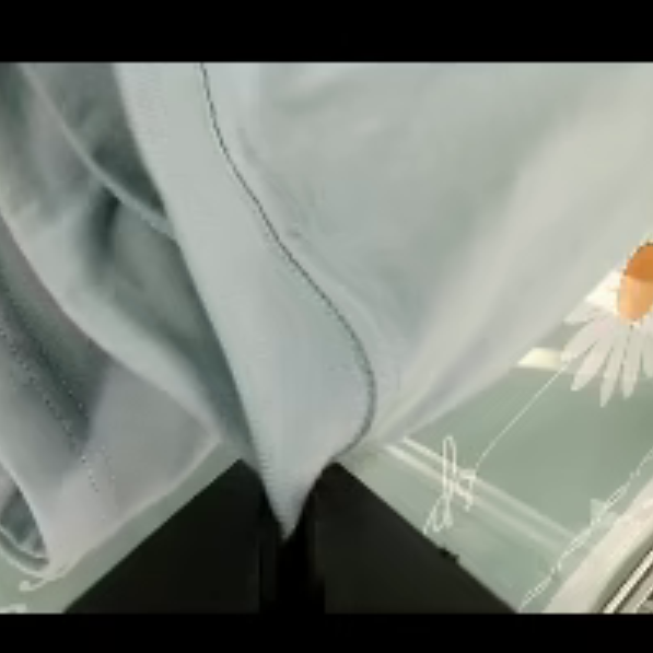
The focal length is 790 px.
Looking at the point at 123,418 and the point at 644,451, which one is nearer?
the point at 123,418

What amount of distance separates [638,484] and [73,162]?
374 mm

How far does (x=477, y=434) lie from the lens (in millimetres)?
334

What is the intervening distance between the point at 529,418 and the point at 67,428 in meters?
0.22

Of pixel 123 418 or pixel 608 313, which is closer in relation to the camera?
pixel 123 418

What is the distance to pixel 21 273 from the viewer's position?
189mm

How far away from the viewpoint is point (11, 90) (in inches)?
6.82

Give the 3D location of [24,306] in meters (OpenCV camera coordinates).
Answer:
(-0.075, -0.005, 0.193)

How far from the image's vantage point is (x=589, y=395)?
38.2 cm

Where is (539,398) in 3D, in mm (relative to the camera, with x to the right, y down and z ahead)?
(95, 32, 356)

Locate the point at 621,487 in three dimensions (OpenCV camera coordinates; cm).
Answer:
(16.2, 8.8, 43.5)

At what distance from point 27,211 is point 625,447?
34.4 cm

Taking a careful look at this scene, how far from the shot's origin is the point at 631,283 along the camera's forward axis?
0.38 meters

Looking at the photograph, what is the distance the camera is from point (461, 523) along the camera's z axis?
34.6 cm

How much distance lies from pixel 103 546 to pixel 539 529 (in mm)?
240

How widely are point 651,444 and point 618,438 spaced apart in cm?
4.0

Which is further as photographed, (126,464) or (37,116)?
(126,464)

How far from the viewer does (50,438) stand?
20.6 centimetres

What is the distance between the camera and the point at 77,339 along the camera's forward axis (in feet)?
0.67

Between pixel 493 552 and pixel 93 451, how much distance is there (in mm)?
224

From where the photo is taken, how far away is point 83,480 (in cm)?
21.5

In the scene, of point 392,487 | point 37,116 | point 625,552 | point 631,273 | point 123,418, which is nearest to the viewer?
point 37,116

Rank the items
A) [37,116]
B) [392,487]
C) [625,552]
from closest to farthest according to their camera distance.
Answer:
[37,116]
[392,487]
[625,552]
